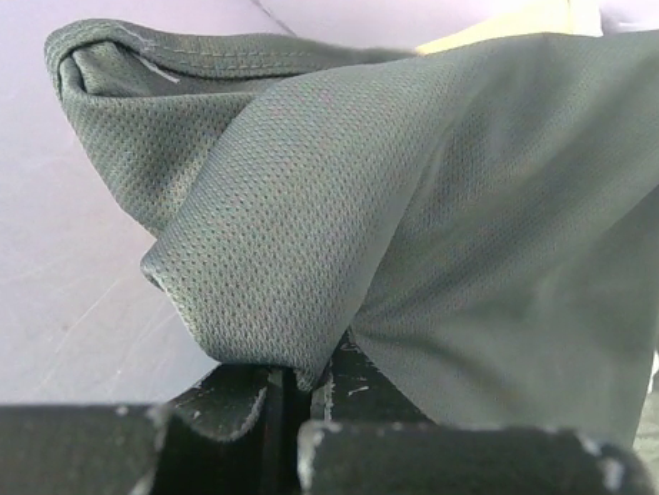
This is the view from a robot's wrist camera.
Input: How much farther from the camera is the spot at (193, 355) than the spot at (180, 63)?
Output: 12.1 inches
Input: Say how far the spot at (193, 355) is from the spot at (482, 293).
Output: 12.4 inches
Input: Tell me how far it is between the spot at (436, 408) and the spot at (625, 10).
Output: 12.7 inches
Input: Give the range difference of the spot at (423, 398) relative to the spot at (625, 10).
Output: -7.9 inches
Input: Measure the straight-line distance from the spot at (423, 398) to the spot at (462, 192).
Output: 2.3 inches
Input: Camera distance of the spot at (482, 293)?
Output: 6.3 inches
